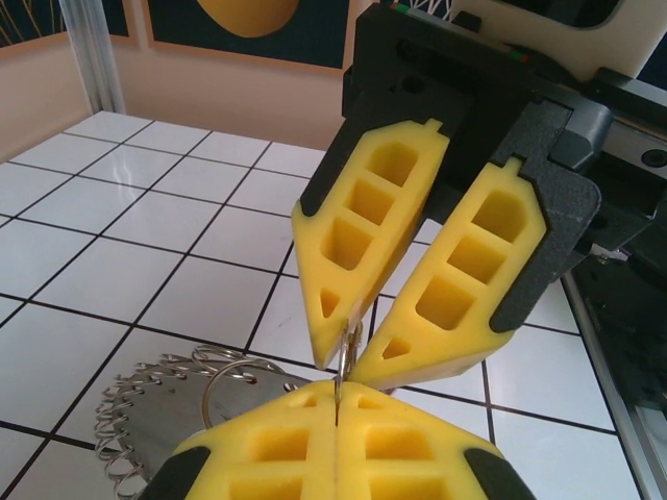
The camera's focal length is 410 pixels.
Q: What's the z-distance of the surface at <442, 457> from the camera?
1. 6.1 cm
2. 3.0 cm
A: 1
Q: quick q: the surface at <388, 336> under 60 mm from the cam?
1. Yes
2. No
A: 2
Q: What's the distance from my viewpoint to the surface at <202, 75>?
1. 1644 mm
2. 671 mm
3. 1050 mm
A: 2
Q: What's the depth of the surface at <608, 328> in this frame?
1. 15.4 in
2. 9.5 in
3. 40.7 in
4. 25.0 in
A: 1
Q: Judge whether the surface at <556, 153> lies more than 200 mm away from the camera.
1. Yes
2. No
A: 2
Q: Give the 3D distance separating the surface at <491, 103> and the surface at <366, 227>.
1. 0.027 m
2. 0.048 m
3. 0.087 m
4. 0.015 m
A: 2
